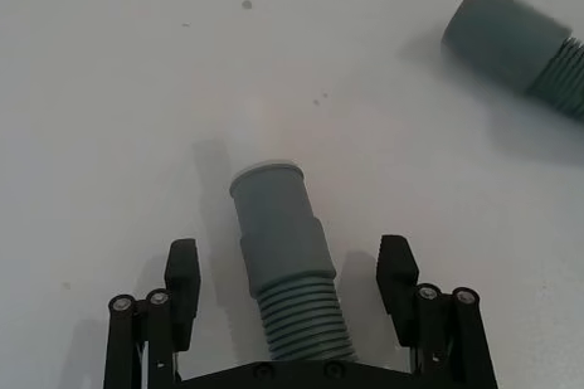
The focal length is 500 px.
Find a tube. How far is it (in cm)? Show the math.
Location: (297, 312)
Endpoints: (249, 277), (330, 256)
Size in the image = √((330 - 249)² + (277 - 256)²) = 84 px
Actual size ≈ 2.3 cm
Depth = focal length × actual size / size in the image = 500 × 2.3 / 84 = 13.7 cm
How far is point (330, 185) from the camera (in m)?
0.151
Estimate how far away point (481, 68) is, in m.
0.177
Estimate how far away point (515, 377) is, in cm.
13.0
